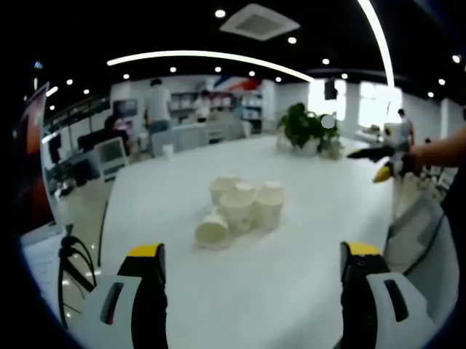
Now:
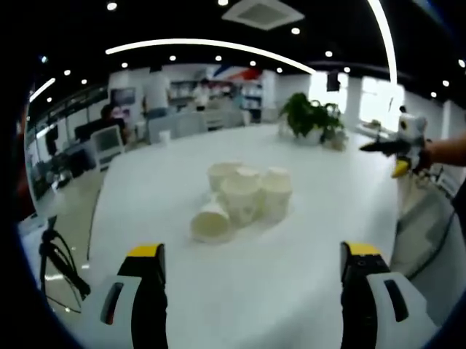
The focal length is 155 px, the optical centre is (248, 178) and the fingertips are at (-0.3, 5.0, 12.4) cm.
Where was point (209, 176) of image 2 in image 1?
[210, 190]
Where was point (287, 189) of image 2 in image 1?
[279, 202]
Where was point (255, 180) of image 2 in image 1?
[251, 194]
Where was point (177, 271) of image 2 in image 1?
[182, 273]
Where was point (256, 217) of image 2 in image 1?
[253, 226]
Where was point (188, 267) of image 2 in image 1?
[192, 269]
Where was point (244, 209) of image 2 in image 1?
[241, 219]
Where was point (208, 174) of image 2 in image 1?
[210, 188]
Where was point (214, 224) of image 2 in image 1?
[215, 232]
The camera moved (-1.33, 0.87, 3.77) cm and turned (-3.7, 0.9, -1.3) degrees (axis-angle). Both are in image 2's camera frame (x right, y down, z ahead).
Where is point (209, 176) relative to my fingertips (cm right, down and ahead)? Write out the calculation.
Same point in image 1: (210, 190)
Lens distortion: small
Corrected for the turn = (210, 190) rotated by (3.7, -0.9, 1.3) degrees = (207, 179)
Parallax in y = 179 - 176 = 3 px, too small to triangulate
Estimated depth ~ 34.4 cm
Right of the camera ~ -8.8 cm
Down from the camera ~ -0.5 cm
Offset = (right, down, depth) - fingertips = (-8.8, -0.5, 34.4) - (-0.3, 5.0, 12.4) = (-8.5, -5.5, 22.0) cm
If I closed now, would that point be between the fingertips? no
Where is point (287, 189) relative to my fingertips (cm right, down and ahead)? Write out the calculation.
Same point in image 1: (279, 202)
Lens distortion: too large to triangulate
Estimated depth ~ 28.9 cm
Right of the camera ~ 7.6 cm
Down from the camera ~ 2.1 cm
Offset = (right, down, depth) - fingertips = (7.6, 2.1, 28.9) - (-0.3, 5.0, 12.4) = (7.9, -2.9, 16.5) cm
If I closed now, would that point be between the fingertips? no
